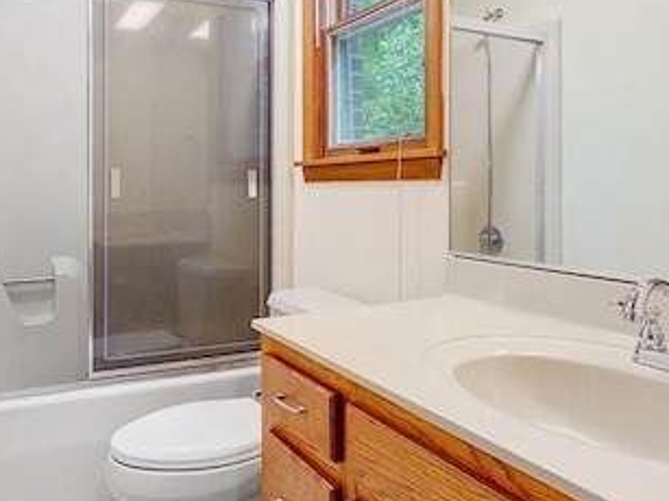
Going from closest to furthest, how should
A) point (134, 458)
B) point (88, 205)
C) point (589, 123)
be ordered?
point (589, 123) < point (134, 458) < point (88, 205)

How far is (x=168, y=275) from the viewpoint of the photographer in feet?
7.60

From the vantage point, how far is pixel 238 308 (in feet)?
7.94

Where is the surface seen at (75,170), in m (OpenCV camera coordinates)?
(-1.12, -0.34, 2.32)

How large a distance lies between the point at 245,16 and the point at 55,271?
136 cm

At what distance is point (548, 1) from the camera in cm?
126

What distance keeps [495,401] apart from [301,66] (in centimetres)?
149

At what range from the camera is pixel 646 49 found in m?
1.10

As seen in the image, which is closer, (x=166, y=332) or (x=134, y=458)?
(x=134, y=458)

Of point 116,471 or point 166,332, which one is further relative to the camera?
point 166,332

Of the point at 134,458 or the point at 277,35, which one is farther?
the point at 277,35

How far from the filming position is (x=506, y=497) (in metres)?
0.69

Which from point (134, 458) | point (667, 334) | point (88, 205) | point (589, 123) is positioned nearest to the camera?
point (667, 334)

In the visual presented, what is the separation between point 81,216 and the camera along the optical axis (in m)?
2.32

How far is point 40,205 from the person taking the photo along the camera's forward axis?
2.43 meters

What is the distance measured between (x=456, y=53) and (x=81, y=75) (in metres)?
1.70

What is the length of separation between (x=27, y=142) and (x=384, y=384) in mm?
2236

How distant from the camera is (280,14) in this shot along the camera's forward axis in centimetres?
221

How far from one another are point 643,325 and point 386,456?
47 cm

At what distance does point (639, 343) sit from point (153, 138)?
5.95 ft

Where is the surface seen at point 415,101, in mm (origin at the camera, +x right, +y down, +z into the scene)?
(219, -435, 1645)

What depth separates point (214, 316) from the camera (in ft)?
7.83

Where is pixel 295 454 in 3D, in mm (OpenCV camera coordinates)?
(-81, 358, 1095)
